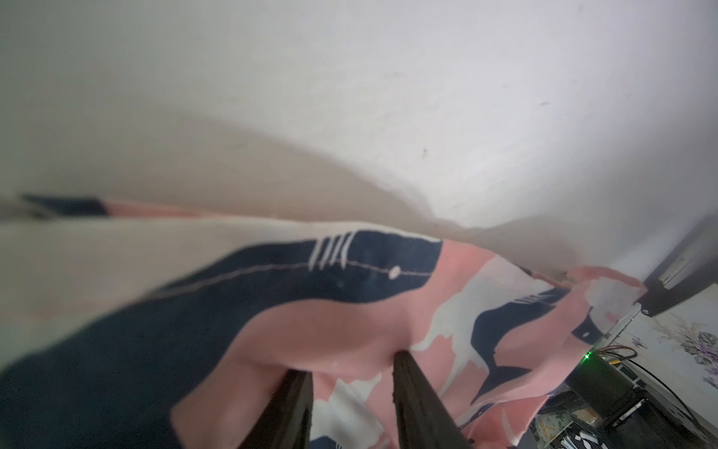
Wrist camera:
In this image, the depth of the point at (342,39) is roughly 3.7 cm.
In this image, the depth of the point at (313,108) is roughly 4.0 cm.
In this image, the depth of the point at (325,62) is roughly 3.7 cm.
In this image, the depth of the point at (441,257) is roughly 8.0 cm.
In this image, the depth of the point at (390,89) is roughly 4.1 cm.
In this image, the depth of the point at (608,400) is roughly 35.1 cm.
